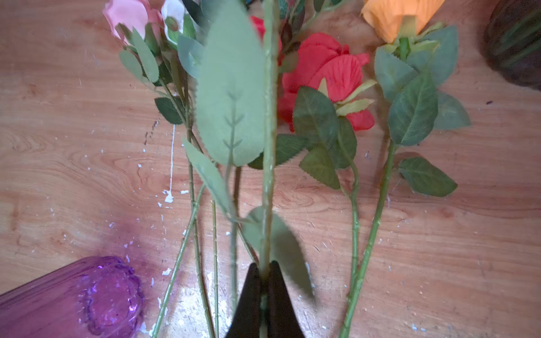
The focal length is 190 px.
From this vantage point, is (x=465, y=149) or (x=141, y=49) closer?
(x=465, y=149)

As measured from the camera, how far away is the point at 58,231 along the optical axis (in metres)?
0.249

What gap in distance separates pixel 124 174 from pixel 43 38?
11.05 inches

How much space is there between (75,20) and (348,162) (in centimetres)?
45.1

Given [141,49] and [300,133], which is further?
[141,49]

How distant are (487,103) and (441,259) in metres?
0.139

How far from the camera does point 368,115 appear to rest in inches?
6.90

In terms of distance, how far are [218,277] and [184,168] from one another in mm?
119

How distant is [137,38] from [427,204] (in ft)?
1.063

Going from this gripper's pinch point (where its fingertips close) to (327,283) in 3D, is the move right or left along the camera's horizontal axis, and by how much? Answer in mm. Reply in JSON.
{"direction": "right", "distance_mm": 61}

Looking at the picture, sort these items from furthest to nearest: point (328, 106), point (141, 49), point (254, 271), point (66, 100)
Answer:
point (66, 100)
point (141, 49)
point (328, 106)
point (254, 271)

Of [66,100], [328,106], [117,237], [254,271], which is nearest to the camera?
[254,271]

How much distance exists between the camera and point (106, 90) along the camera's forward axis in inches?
10.46

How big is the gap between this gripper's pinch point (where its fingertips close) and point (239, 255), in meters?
0.114

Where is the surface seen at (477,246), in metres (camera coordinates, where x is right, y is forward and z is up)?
(0.181, 0.160, -0.066)

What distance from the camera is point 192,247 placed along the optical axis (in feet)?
0.687

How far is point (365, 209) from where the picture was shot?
18.1cm

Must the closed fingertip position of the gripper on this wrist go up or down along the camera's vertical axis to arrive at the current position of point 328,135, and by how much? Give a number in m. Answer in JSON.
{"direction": "up", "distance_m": 0.073}

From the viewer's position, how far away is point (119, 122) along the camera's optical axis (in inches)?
9.99

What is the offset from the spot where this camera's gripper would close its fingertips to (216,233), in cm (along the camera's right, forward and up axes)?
(-5.1, 11.2, -2.2)

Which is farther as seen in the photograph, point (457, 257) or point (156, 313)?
point (156, 313)

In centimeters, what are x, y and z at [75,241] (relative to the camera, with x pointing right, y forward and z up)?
(-24.2, 24.1, -9.4)

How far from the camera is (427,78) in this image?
0.518 ft

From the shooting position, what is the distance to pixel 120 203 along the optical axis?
9.28 inches

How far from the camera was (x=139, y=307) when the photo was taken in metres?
0.209

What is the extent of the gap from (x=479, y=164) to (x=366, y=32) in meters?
0.161

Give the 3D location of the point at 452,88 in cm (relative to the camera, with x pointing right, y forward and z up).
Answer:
(18.0, 18.0, 6.7)
